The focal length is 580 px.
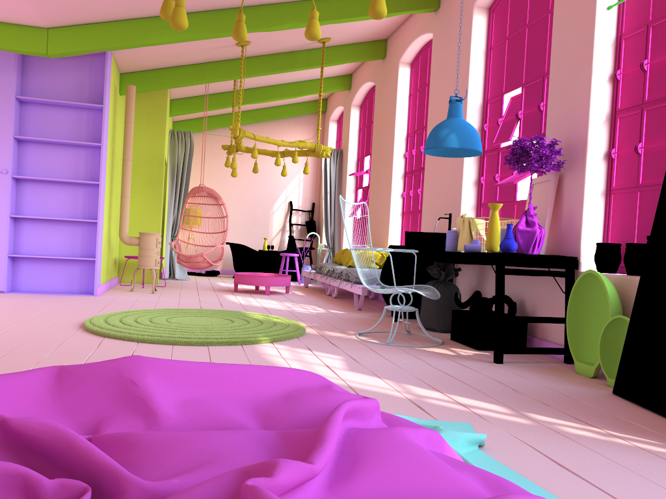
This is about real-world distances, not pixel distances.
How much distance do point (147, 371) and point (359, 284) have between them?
614 cm

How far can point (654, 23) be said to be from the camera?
161 inches

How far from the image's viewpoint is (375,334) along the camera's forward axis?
5.27 meters

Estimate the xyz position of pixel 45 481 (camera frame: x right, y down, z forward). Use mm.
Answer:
(-432, 338, 867)

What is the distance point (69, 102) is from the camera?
22.8 feet

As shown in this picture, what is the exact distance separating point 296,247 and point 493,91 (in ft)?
24.0

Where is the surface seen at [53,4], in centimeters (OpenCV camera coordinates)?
(-273, -245, 562)

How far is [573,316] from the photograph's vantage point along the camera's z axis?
4.15 metres

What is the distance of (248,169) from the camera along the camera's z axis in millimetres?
12907

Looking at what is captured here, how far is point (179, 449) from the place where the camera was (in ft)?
3.39

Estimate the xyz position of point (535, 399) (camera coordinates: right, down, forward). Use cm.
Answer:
(114, 81, 323)

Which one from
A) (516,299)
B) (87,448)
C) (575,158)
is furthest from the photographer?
(516,299)

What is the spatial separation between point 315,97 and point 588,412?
423 inches

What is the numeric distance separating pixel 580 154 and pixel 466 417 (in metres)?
2.62

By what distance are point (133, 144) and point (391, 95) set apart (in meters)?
4.16

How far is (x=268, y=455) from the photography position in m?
1.14

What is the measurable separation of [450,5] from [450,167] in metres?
1.99

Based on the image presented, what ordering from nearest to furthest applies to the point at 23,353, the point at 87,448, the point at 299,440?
the point at 87,448 < the point at 299,440 < the point at 23,353

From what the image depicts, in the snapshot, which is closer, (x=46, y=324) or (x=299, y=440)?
(x=299, y=440)

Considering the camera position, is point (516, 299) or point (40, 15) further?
point (40, 15)

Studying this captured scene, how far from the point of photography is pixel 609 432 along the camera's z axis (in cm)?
268

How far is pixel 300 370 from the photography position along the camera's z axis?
5.38 ft

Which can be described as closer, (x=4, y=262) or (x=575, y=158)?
(x=575, y=158)
